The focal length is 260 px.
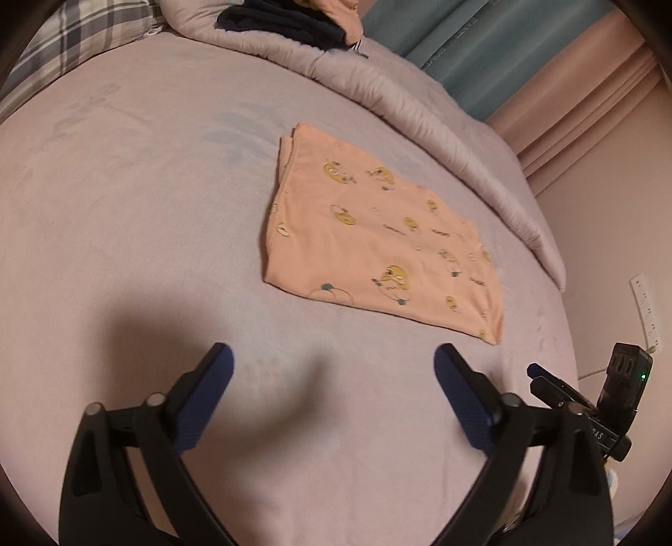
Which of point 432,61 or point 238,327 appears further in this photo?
point 432,61

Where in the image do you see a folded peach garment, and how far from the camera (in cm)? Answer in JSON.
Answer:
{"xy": [378, 235], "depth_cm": 26.6}

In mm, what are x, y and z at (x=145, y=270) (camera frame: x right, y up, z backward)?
(-129, 3, -140)

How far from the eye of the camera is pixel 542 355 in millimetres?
433

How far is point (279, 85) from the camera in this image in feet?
1.144

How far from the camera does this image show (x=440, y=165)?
532 millimetres

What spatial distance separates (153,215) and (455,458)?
0.352 meters

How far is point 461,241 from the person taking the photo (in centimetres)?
37.5

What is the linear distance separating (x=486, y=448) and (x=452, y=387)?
3.1 centimetres

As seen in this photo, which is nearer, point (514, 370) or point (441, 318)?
point (441, 318)

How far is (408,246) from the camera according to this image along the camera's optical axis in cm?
29.0

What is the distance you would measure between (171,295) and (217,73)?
0.368 m

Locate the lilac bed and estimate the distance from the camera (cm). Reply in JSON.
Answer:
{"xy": [126, 210], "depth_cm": 14.5}

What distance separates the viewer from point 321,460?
142mm

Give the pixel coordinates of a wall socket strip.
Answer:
(647, 311)

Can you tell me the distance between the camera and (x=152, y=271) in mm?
143

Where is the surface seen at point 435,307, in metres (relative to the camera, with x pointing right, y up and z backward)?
(0.111, -0.037, -0.275)

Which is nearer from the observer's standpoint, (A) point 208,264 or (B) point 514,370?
(A) point 208,264

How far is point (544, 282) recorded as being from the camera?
693 millimetres

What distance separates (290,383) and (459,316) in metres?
0.229
